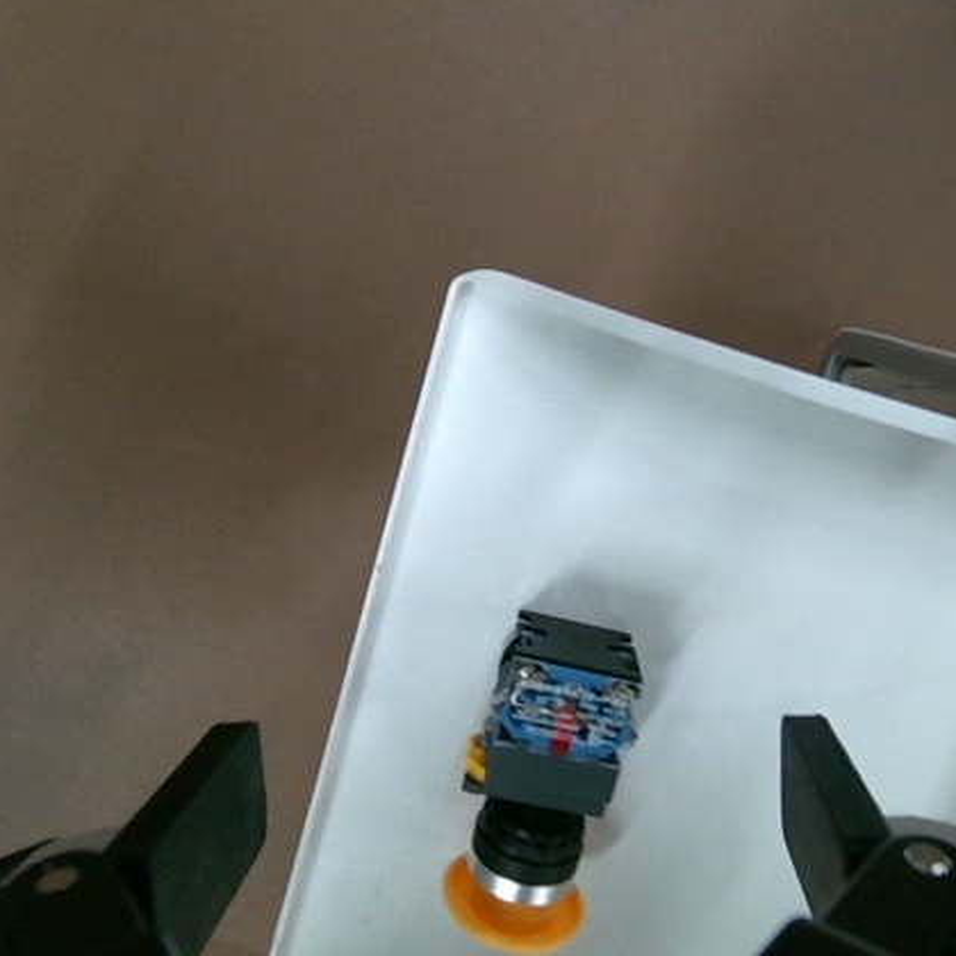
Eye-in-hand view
Side offset from my fingertips to the button at 558,740? Tell me briefly.
Close to 6 mm to the right.

Along the line the hand is pointing, how far ahead of the fingertips does the button at 558,740 lie? Answer in a sentence.
The button at 558,740 is 54 mm ahead.

by how far is the button at 558,740 above or below the gripper axis in the wrist cam image
Tell me briefly.
Target offset 29 mm down.

